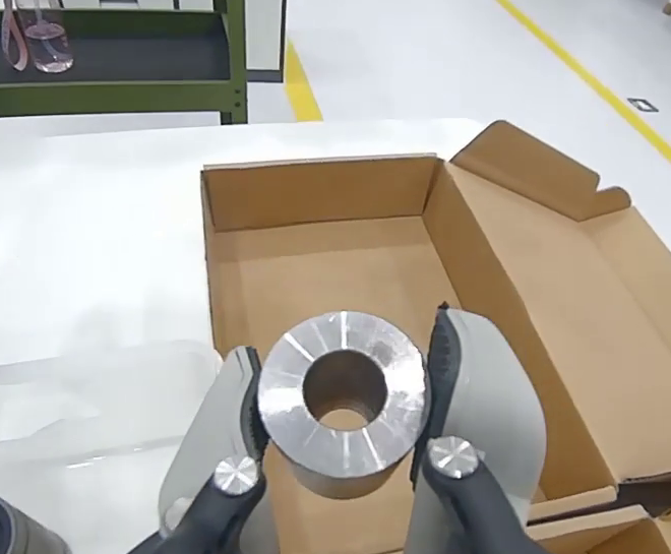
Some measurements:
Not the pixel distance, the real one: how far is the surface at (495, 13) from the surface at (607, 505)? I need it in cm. About 300.9 centimetres.
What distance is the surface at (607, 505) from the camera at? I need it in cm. About 24.6 centimetres.
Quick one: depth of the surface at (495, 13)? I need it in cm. About 274.2 centimetres.
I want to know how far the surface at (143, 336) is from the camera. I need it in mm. About 386 millimetres.
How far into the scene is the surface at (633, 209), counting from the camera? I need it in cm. About 53.9 centimetres.
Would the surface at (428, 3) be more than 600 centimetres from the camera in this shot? No.
